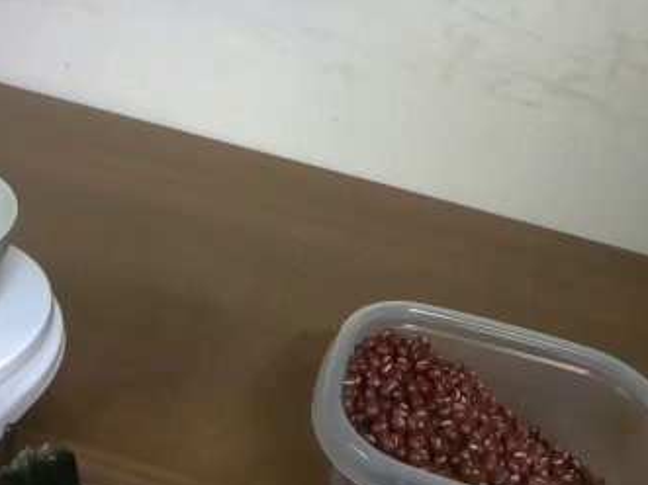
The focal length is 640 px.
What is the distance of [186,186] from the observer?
54.5cm

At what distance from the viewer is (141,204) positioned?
19.98 inches

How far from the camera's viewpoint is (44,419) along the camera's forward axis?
31.2cm

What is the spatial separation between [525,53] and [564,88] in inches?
1.92

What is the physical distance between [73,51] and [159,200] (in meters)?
0.219

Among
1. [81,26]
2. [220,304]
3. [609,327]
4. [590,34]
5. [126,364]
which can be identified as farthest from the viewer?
[81,26]

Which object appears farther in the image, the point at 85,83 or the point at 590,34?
the point at 85,83

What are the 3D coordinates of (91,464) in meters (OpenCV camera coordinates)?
(-0.103, 0.099, 0.294)

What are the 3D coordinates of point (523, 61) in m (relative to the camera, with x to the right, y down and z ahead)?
(0.180, -0.162, 0.555)

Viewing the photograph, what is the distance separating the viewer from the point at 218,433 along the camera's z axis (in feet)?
1.057

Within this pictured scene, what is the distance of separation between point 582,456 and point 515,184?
1.128 feet

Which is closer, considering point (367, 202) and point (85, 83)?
point (367, 202)

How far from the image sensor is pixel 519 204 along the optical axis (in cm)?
61.4

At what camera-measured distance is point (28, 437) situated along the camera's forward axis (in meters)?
0.302

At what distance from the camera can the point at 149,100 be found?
2.106ft

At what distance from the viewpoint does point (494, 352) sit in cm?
31.0

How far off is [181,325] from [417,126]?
0.317 metres

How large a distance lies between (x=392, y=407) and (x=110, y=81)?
49.9 cm

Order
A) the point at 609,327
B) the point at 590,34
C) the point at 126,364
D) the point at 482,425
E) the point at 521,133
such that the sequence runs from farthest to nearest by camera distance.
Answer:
the point at 521,133 → the point at 590,34 → the point at 609,327 → the point at 126,364 → the point at 482,425

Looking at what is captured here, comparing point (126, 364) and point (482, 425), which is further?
point (126, 364)

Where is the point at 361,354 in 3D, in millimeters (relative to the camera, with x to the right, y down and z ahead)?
(17, 50, 283)

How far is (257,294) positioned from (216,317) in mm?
38

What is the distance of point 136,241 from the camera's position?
1.505ft
